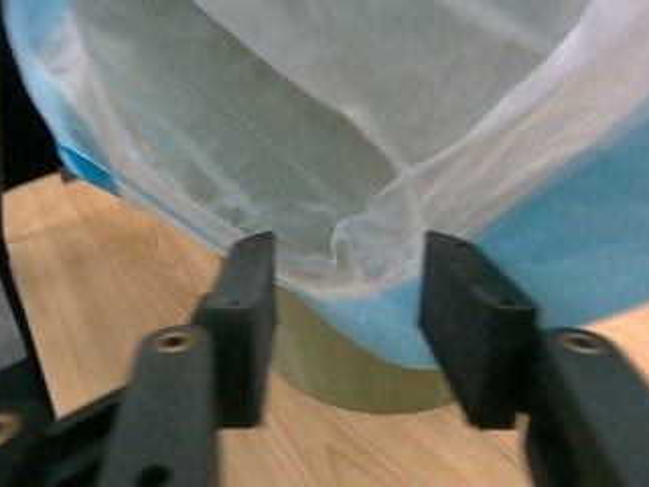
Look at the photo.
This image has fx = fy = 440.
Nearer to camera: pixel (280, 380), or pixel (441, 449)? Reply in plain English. That's pixel (441, 449).
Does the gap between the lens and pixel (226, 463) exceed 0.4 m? No
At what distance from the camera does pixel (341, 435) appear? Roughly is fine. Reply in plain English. It's roughly 0.21 m from the lens.
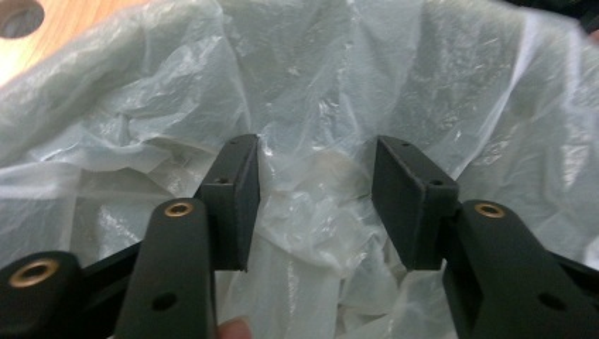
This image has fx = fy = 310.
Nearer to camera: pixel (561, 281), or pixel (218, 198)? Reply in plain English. That's pixel (561, 281).
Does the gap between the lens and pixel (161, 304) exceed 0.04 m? Yes
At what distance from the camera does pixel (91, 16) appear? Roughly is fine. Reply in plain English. It's roughly 0.30 m from the lens.
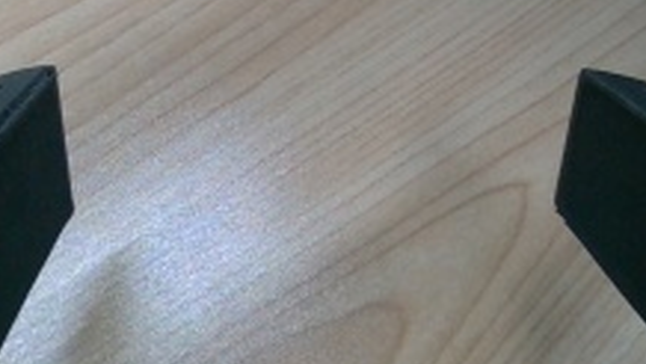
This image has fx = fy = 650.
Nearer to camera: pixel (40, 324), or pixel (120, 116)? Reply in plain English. That's pixel (40, 324).
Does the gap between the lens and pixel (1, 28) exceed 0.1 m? Yes
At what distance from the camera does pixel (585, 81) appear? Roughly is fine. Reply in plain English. It's roughly 0.10 m from the lens.
